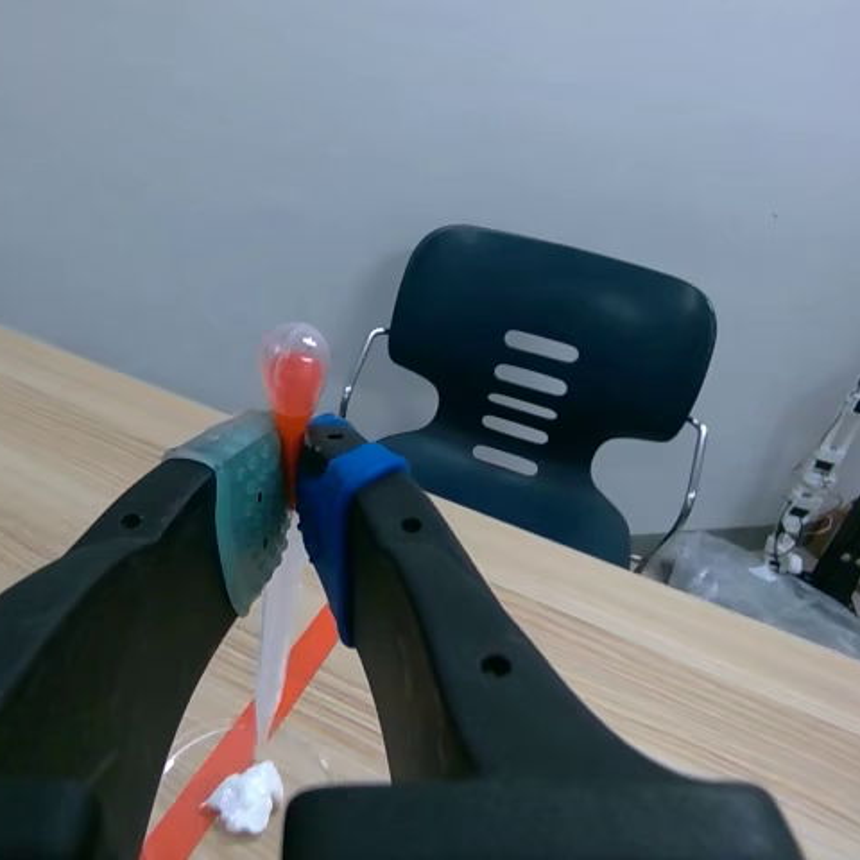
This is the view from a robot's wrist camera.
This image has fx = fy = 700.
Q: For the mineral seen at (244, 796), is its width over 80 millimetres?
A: no
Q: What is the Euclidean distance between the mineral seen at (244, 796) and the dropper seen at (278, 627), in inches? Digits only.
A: 8.1
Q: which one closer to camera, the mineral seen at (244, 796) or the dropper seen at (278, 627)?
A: dropper
